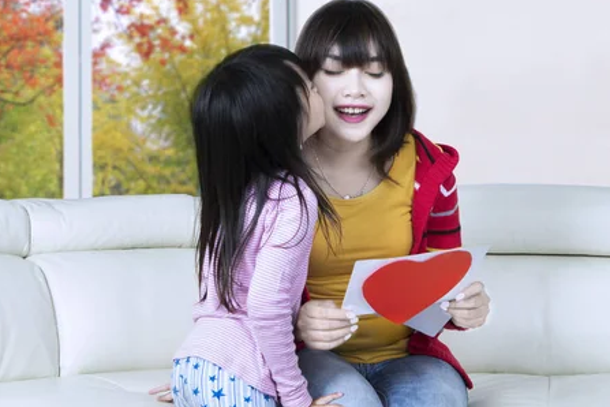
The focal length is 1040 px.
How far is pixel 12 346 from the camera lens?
2200 millimetres

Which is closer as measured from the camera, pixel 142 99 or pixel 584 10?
pixel 584 10

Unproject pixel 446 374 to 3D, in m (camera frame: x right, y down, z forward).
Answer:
(0.24, 0.28, 1.73)

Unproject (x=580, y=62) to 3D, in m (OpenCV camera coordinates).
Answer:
(0.88, -0.45, 3.36)

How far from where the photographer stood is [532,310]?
2307 mm

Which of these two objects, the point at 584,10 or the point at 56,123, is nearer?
the point at 584,10

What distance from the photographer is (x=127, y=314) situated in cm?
234

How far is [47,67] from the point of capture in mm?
4584

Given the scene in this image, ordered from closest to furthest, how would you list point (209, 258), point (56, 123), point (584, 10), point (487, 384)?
point (209, 258), point (487, 384), point (584, 10), point (56, 123)

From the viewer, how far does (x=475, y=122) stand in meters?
3.50

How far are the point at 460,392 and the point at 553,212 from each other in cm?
77

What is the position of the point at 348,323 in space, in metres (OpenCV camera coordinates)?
(0.07, 0.18, 1.60)

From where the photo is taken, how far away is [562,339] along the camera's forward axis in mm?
2276

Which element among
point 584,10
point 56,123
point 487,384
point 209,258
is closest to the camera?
point 209,258

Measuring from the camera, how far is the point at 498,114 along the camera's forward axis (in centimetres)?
347

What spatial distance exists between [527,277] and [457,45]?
140 cm

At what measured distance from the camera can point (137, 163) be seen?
4.63 meters

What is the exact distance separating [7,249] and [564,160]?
1.84 meters

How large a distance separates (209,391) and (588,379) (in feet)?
3.13

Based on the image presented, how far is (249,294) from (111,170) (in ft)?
10.5

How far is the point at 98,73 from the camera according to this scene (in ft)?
15.2

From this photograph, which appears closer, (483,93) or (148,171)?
(483,93)

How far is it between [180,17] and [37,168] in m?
0.93
